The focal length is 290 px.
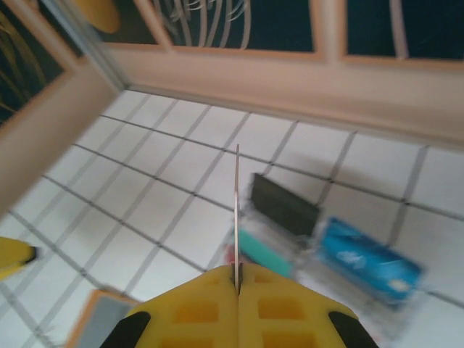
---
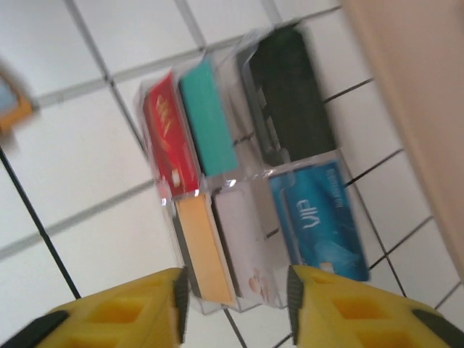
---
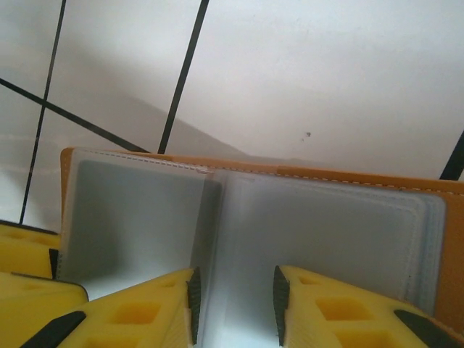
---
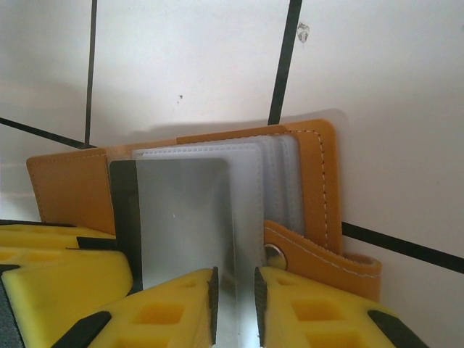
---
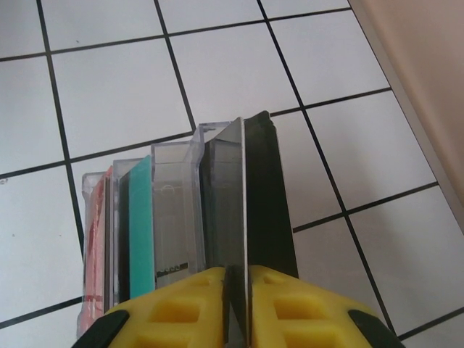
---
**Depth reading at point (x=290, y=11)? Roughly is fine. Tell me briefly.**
In camera coordinates, point (x=290, y=11) has a depth of 11 in.

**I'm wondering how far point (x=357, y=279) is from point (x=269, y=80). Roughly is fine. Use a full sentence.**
Measured in 3D, the distance from point (x=269, y=80) to point (x=357, y=279) is 7 in.

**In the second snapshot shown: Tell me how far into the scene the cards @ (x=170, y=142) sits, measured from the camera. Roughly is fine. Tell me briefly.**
The cards @ (x=170, y=142) sit 9 in from the camera.

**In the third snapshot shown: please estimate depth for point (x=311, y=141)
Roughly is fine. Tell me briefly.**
Looking through the camera, point (x=311, y=141) is about 4 in away.

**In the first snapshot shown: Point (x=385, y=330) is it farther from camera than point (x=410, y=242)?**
no

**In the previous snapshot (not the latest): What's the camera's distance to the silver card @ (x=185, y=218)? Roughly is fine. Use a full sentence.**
In camera coordinates, the silver card @ (x=185, y=218) has a depth of 4 in.

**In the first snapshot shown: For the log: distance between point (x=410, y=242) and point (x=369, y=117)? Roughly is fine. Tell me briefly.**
The estimated distance from point (x=369, y=117) to point (x=410, y=242) is 8 in.

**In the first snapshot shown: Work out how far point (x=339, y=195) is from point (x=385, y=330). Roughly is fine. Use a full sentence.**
A string stretched from point (x=339, y=195) to point (x=385, y=330) would measure 8 in.

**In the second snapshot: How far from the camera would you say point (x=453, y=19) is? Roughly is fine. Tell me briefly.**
Along the camera's viewing axis, point (x=453, y=19) is 12 in out.

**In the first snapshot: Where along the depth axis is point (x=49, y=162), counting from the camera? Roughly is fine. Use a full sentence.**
The estimated depth of point (x=49, y=162) from the camera is 28 in.

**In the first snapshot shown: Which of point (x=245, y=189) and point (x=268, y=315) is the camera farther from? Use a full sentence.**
Checking point (x=245, y=189) against point (x=268, y=315), the farther from the camera turns out to be point (x=245, y=189).

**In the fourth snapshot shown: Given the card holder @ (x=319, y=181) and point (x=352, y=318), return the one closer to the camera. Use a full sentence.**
Of the card holder @ (x=319, y=181) and point (x=352, y=318), the one in front from the camera's view is point (x=352, y=318).

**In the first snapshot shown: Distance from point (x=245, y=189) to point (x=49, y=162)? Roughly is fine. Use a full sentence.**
The real-world distance between point (x=49, y=162) and point (x=245, y=189) is approximately 21 in.

